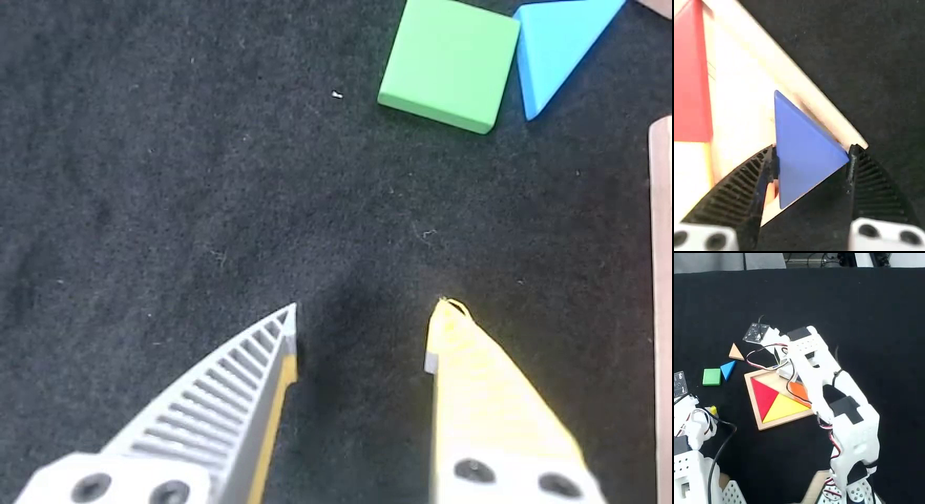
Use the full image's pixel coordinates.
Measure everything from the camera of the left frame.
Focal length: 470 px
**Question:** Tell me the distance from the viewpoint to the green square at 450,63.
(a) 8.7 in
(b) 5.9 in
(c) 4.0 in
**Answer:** (b)

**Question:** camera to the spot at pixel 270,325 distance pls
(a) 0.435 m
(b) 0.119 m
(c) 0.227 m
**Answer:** (b)

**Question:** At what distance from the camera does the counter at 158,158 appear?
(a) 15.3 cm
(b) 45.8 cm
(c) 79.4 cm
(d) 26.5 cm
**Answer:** (a)

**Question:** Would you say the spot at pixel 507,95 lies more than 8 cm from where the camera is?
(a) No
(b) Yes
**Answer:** (b)

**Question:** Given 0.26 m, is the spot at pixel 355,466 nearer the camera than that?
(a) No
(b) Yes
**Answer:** (b)

